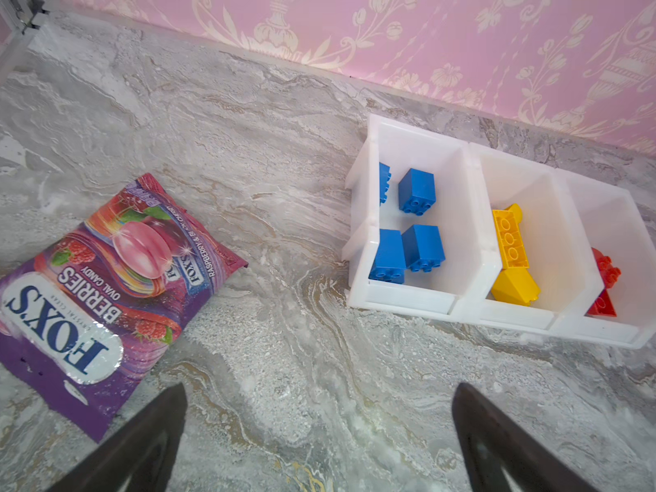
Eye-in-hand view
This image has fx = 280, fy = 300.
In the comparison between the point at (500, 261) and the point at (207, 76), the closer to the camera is the point at (500, 261).
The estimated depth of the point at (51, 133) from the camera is 10.5 in.
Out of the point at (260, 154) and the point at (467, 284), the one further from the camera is the point at (260, 154).
